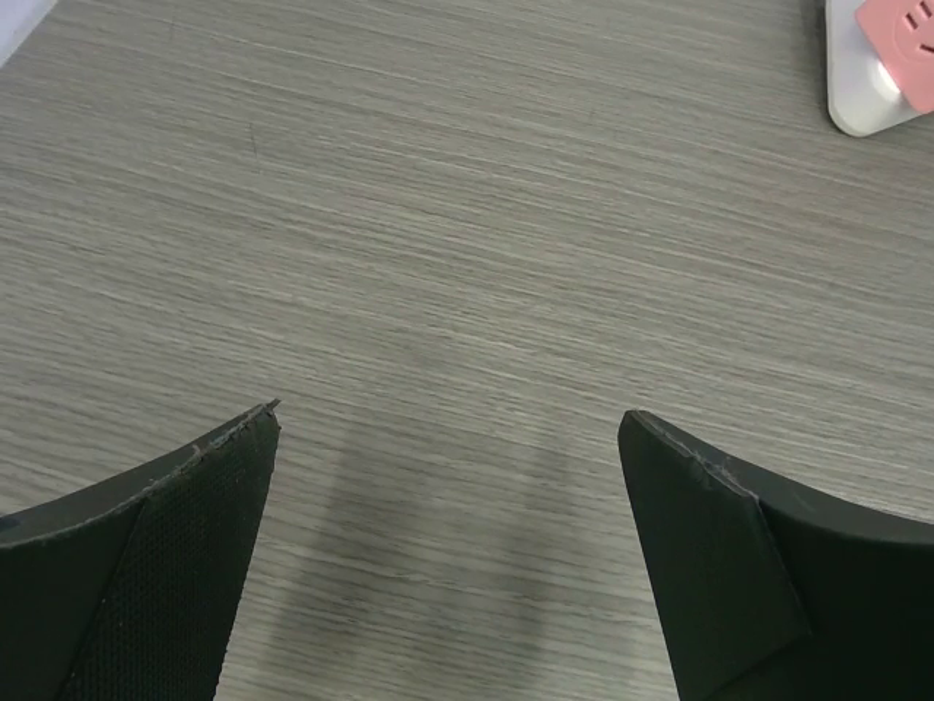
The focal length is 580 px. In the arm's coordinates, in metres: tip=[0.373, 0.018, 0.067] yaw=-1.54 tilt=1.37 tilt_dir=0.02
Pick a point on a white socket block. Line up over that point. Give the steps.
White socket block: pixel (864, 95)
Where the gripper would land: (445, 479)
Gap right in the image ~ 0.196 m
Gap up in the image ~ 0.179 m
Image right, in the arm's axes = (cos(yaw), sin(yaw)) = (cos(-1.54), sin(-1.54)) = (0.031, -1.000)
Image up, in the arm's axes = (-sin(yaw), cos(yaw)) = (1.000, 0.031)
Move = gap right * image right + gap up * image up = 0.196 * (0.031, -1.000) + 0.179 * (1.000, 0.031) = (0.185, -0.190) m
Target = tip + move = (0.373, 0.018) + (0.185, -0.190) = (0.558, -0.172) m
Length of the move = sqrt(0.185**2 + (-0.190)**2) = 0.265 m
Lined up to begin with (within 0.02 m)? 0.265 >= 0.02, so no
